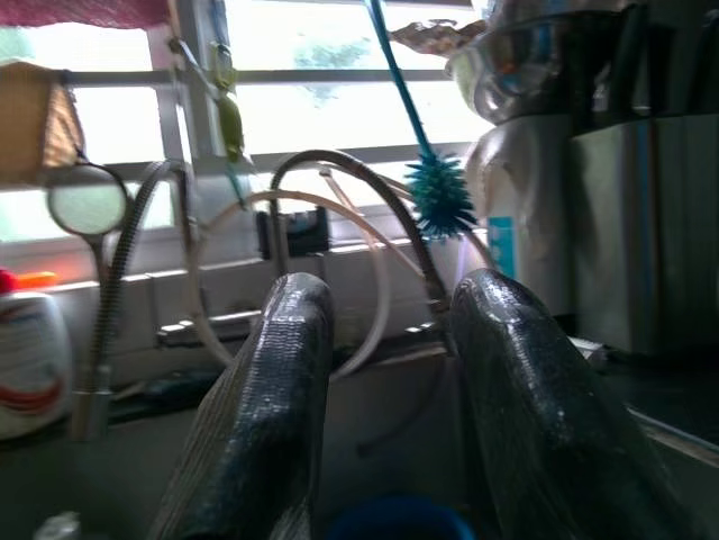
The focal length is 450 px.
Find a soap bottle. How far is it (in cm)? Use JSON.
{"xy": [28, 360], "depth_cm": 43.3}
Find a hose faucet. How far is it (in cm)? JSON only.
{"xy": [360, 215], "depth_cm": 51.8}
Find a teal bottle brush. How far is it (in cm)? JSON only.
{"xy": [438, 191], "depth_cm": 43.1}
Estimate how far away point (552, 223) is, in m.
0.49
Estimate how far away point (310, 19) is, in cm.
61.1
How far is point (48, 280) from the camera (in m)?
0.49
